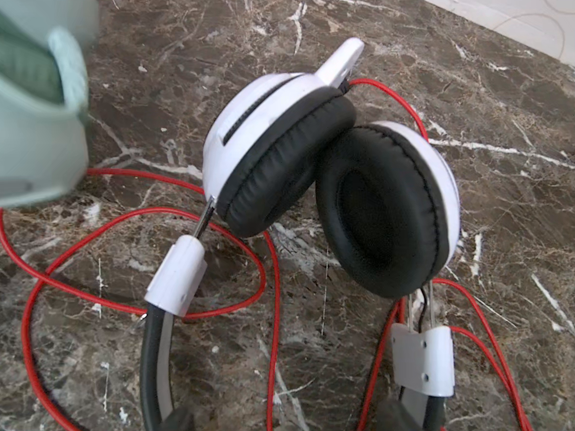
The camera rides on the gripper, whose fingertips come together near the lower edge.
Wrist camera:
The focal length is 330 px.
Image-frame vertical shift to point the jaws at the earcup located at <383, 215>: Up
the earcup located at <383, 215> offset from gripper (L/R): Right by 2.2 in
